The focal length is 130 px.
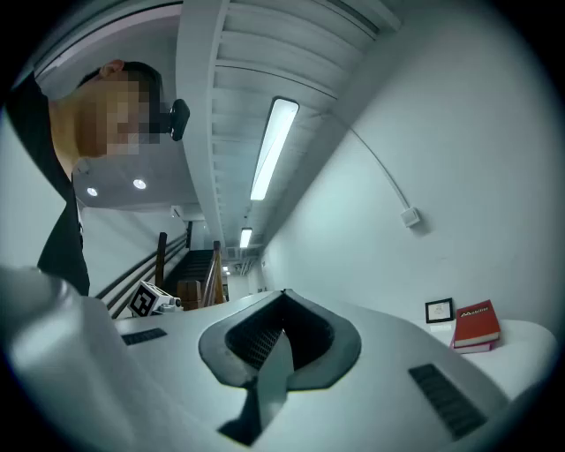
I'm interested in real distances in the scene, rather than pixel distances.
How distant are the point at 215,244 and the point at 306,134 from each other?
2.874 meters

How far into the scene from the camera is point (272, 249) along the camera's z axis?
302.4 cm

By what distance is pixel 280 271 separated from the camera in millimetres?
2580

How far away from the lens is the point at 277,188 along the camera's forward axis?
2.108 m

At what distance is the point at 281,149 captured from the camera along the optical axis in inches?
42.25

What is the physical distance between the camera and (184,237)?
12.956ft

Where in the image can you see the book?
[477, 325]

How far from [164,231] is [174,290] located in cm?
154.4

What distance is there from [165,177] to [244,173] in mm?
2006

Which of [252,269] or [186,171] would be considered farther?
[252,269]

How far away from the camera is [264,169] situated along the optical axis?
4.124ft

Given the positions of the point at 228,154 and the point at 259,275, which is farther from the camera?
the point at 259,275

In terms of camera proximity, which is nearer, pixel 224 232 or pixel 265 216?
pixel 265 216

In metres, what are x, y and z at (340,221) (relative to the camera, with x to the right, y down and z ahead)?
(0.517, -0.037, 1.120)

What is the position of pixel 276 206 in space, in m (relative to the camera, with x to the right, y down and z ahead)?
(-0.098, -0.374, 2.568)

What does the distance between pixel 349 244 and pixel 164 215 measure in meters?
4.131

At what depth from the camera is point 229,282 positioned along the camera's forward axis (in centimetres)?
454.9

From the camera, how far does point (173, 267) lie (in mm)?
3000
